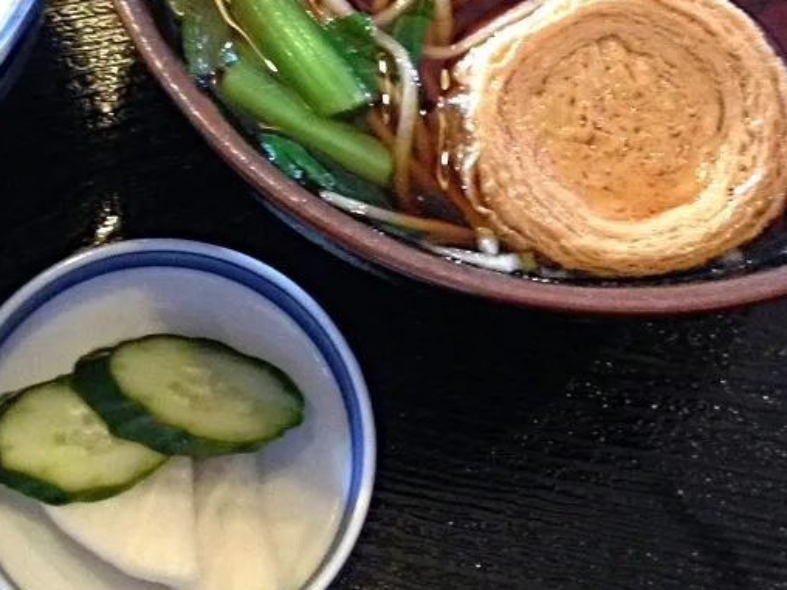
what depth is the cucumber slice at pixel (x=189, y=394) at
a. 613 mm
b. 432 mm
b

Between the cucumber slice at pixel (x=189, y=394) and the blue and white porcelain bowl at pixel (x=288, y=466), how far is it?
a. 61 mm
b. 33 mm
b

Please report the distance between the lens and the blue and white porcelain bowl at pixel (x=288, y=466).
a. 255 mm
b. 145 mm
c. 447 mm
c

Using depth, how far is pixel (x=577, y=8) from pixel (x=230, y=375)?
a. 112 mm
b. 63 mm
a

